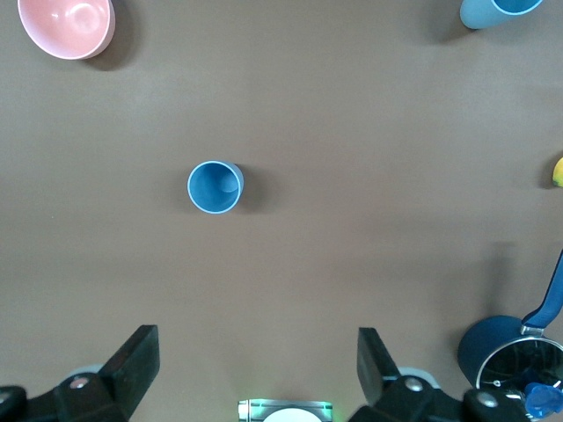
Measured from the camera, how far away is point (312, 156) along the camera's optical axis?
59.4 cm

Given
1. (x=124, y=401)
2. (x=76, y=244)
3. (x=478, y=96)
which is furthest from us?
(x=76, y=244)

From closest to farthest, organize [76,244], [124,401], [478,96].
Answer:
[124,401], [478,96], [76,244]

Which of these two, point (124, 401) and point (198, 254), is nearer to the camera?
point (124, 401)

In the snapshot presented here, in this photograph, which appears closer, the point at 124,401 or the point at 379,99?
the point at 124,401

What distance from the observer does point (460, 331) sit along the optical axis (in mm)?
663

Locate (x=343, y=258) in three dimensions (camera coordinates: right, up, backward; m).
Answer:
(0.111, -0.085, -0.635)

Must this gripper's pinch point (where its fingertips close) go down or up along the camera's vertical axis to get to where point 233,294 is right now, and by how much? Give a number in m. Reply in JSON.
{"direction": "down", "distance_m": 0.098}

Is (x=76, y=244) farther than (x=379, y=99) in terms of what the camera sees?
Yes

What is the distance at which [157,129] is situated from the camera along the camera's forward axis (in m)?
0.590

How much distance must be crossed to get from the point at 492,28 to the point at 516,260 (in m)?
0.407

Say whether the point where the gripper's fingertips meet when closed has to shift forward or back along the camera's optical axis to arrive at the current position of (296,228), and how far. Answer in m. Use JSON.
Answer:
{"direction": "forward", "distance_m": 0.460}

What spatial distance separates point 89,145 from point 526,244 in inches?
31.95

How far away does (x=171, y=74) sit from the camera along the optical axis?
569 millimetres

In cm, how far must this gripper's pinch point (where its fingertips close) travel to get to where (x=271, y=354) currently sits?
57.0

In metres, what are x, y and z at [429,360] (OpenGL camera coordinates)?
(0.294, -0.299, -0.680)

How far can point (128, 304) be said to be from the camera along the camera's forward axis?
66.9 cm

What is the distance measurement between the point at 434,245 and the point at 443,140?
0.191 m

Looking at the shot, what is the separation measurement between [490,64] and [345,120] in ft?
0.822

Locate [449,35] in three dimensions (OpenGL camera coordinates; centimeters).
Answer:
(26.7, 28.5, -54.4)

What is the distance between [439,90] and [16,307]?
2.936ft

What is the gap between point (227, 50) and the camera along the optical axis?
1.831 feet

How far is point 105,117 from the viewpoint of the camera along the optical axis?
23.15 inches

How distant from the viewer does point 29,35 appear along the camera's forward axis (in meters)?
0.509

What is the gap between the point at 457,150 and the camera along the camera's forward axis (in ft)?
1.919

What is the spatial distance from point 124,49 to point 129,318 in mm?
499

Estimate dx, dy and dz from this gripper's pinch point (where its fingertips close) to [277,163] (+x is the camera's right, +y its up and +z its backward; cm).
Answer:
(0.0, 14.6, -43.4)
